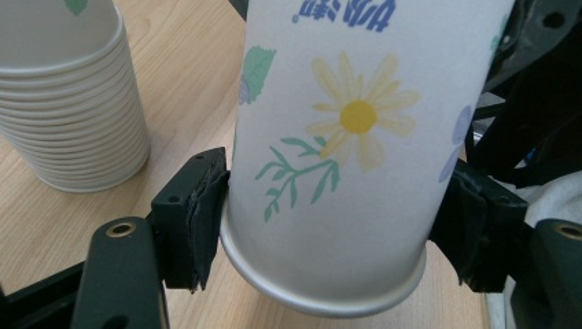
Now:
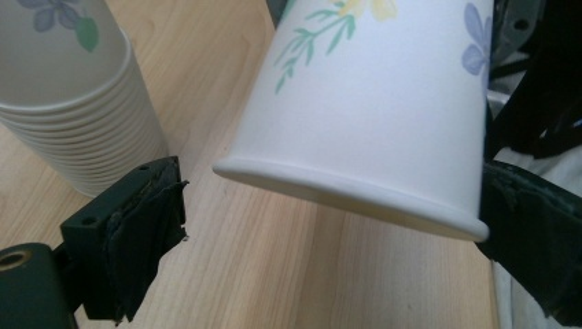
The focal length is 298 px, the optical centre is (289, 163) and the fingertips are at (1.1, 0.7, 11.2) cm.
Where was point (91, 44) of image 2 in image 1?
[78, 8]
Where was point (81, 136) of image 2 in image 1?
[55, 111]
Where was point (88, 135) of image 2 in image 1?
[63, 111]
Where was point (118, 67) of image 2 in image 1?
[106, 40]
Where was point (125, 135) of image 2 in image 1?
[105, 118]
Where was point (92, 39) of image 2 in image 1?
[80, 2]
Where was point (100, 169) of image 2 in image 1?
[72, 154]
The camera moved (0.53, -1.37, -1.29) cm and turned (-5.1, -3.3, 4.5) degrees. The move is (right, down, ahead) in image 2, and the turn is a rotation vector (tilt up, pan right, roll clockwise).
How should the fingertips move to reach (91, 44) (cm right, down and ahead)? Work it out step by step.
In image 1: (78, 8)
Lens distortion: small
Corrected for the turn = (78, 8) rotated by (5.1, 3.3, -4.5) degrees = (81, -3)
Parallax in y = -3 − 44 = -47 px
Pixels from centre = -3 − 163 = -166 px
Depth = (focal length × move down − pixels from centre × move ahead) ÷ parallax = (298 × (-1.37) − (-166) × (-1.29)) ÷ (-47) = (-408.26 − 214.14) ÷ (-47) = -622.4 ÷ (-47) = 13.2 cm
Right of the camera ≈ -8.9 cm
Down from the camera ≈ -5.4 cm
Offset = (right, down, depth) − fingertips = (-8.9, -5.4, 13.2) − (1.1, 0.7, 11.2) = (-10.0, -6.1, 2.0) cm
Between the fingers? no
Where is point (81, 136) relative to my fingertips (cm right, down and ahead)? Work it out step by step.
In image 1: (55, 111)
Lens distortion: small
Corrected for the turn = (55, 111) rotated by (5.1, 3.3, -4.5) degrees = (74, 104)
Parallax in y = 104 − 136 = -32 px
Pixels from centre = 104 − 163 = -59 px
Depth = (focal length × move down − pixels from centre × move ahead) ÷ parallax = (298 × (-1.37) − (-59) × (-1.29)) ÷ (-32) = (-408.26 − 76.11) ÷ (-32) = -484.37 ÷ (-32) = 15.1 cm
Right of the camera = (x − centre x) × depth ÷ focal length = (81 − 289) × 15.1 ÷ 298 = -10.5 cm
Down from the camera = (y − centre y) × depth ÷ focal length = (136 − 163) × 15.1 ÷ 298 = -1.4 cm
Offset = (right, down, depth) − fingertips = (-10.5, -1.4, 15.1) − (1.1, 0.7, 11.2) = (-11.6, -2.1, 3.9) cm
Between the fingers? no
